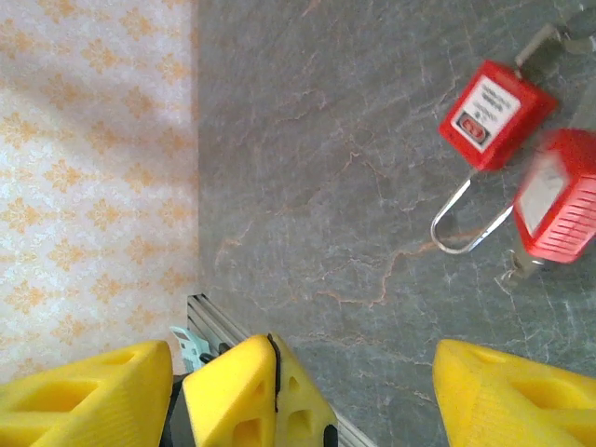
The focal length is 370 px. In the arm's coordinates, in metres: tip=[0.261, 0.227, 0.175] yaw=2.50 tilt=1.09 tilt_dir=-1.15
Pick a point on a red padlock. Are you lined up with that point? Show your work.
Red padlock: pixel (555, 199)
Going straight down, the gripper lands at: (582, 291)
Error right in the image: about 0.003 m
Error up in the image: about 0.043 m
Image right, in the arm's axes = (cos(yaw), sin(yaw)) = (cos(2.50), sin(2.50)) = (-0.801, 0.598)
Image up, in the arm's axes = (-sin(yaw), cos(yaw)) = (-0.598, -0.801)
Move = error right * image right + error up * image up = 0.003 * (-0.801, 0.598) + 0.043 * (-0.598, -0.801) = (-0.028, -0.033) m
Goal = tip + move = (0.261, 0.227) + (-0.028, -0.033) = (0.233, 0.194) m
Distance to move = sqrt((-0.028)^2 + (-0.033)^2) = 0.043 m
Lined up (within 0.02 m)? 0.043 >= 0.02, so no
